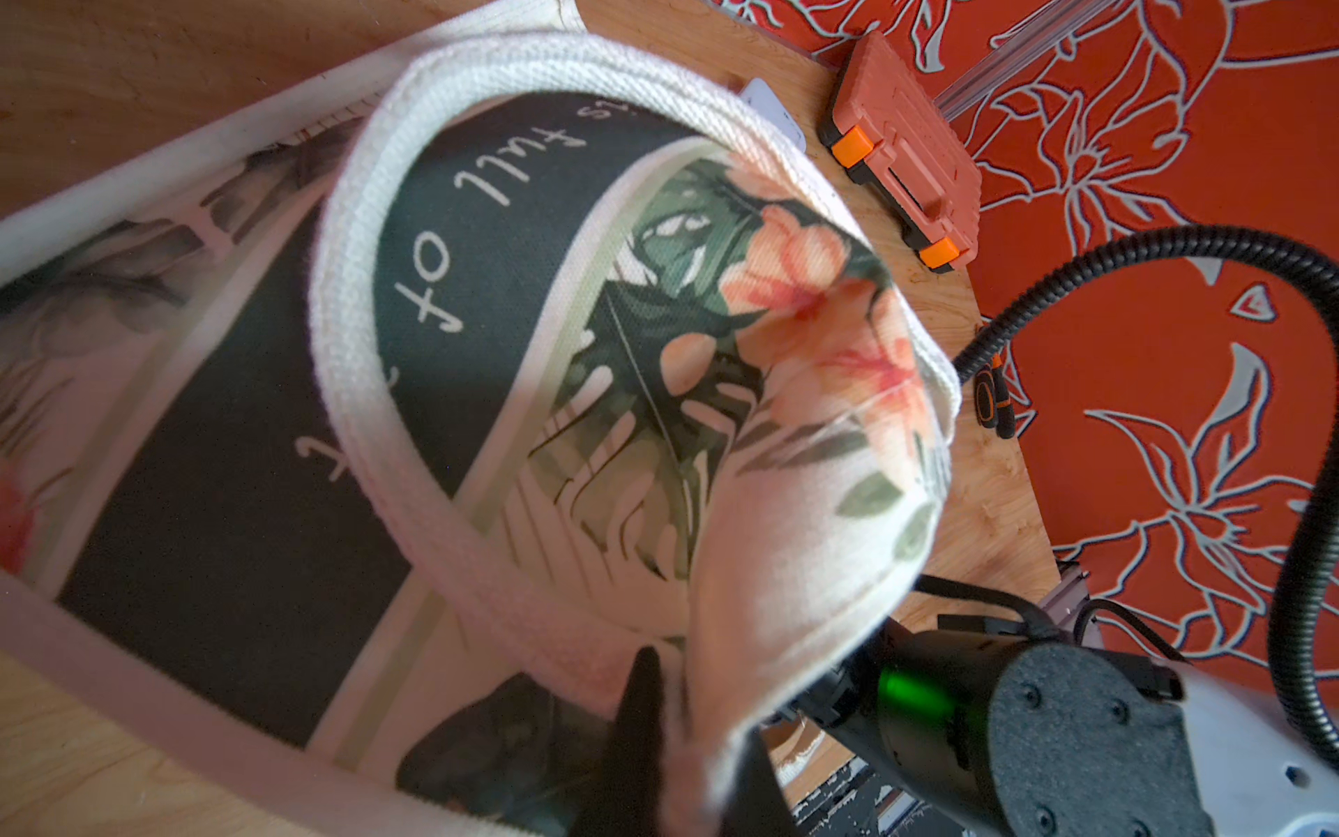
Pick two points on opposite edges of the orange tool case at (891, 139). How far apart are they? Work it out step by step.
Actual size ≈ 27.5 cm
Opposite edges: (841, 74), (977, 248)
Size in pixels = sqrt((977 - 841)^2 + (248 - 74)^2) = 221 px
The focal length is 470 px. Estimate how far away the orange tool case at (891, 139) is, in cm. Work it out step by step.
Depth = focal length * actual size / size in pixels = 470 * 27.5 / 221 = 58.5 cm
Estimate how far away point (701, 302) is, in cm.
13.8
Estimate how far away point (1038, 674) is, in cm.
15.4
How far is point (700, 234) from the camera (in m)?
0.139
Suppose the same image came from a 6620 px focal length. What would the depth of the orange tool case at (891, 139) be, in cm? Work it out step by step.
Depth = focal length * actual size / size in pixels = 6620 * 27.5 / 221 = 823.8 cm
